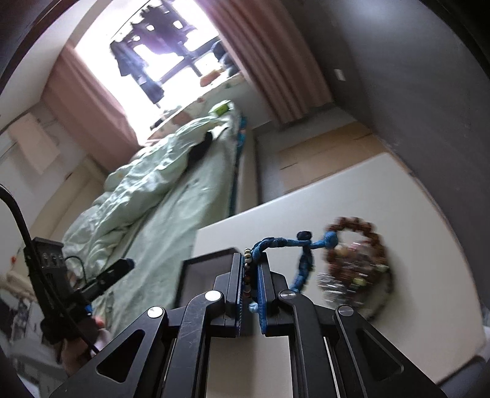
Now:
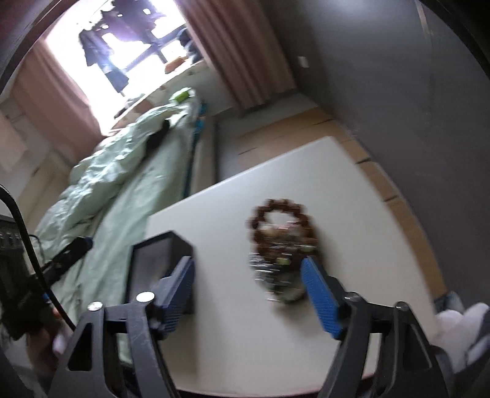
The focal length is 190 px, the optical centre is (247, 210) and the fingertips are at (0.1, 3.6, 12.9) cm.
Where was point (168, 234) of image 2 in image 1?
[229, 250]
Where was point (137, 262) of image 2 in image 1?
[187, 279]
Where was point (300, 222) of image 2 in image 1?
[370, 241]
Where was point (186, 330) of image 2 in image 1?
[244, 351]
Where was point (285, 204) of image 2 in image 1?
[356, 223]
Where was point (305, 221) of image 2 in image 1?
[376, 239]
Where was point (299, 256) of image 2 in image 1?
[373, 276]
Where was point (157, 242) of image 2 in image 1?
[214, 259]
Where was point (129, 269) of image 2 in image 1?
[178, 286]
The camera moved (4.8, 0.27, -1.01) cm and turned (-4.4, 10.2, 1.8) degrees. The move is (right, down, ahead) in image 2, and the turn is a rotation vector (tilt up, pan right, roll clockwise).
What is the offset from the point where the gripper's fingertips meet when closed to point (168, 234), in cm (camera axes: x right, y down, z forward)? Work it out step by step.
In image 1: (229, 250)
Lens distortion: too large to triangulate
Depth by eye ≈ 26.0 cm
Right of the camera ≈ -11.6 cm
Down from the camera ≈ 3.4 cm
From the fingertips = (right, down, depth) - fingertips = (-11.6, 3.4, 26.0) - (0.1, 3.6, 12.9) = (-11.7, -0.2, 13.1) cm
If I closed now, would that point be between the fingertips? no
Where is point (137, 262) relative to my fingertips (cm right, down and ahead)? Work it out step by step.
In image 1: (187, 279)
Lens distortion: too large to triangulate
Depth by eye ≈ 27.4 cm
Right of the camera ≈ -18.7 cm
Down from the camera ≈ 8.8 cm
From the fingertips = (right, down, depth) - fingertips = (-18.7, 8.8, 27.4) - (0.1, 3.6, 12.9) = (-18.8, 5.2, 14.5) cm
If I closed now, would that point be between the fingertips? no
